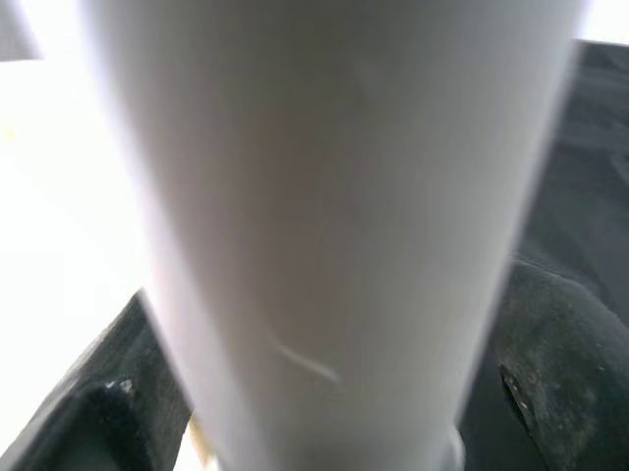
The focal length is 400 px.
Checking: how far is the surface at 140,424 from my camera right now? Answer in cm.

Its depth is about 6.1 centimetres.

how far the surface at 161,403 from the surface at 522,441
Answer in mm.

Close to 65 millimetres.

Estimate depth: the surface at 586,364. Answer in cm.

I'd estimate 6.0 centimetres.

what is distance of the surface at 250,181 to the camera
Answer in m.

I'd estimate 0.053 metres.

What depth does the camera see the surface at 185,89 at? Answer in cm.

I'd estimate 5.1 centimetres.

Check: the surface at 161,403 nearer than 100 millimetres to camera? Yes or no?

Yes

